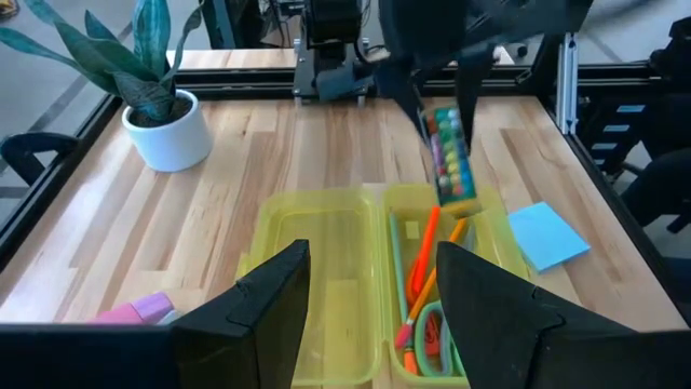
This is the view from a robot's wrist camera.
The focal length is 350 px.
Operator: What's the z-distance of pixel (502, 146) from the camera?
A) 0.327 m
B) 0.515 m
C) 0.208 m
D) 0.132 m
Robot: B)
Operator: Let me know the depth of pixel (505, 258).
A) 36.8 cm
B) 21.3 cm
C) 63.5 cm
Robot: A)
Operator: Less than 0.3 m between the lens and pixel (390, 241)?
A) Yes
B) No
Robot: B)
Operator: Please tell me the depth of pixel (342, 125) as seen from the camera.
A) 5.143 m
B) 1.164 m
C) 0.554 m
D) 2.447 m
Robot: C)
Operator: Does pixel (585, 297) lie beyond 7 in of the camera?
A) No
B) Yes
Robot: B)
